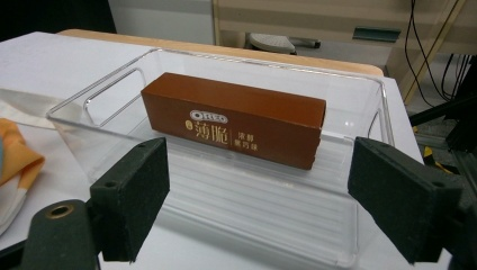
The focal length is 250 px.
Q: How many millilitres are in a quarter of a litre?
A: 250 millilitres
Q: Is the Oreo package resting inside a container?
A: Yes, it is resting inside a plastic container.
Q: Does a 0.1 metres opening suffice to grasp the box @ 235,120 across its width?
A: yes
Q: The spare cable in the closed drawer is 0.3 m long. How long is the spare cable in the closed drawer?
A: 0.3 m
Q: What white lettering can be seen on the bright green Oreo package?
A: The package is brown, not bright green, and its white lettering includes the word Oreo.
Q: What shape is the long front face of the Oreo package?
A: Rectangular
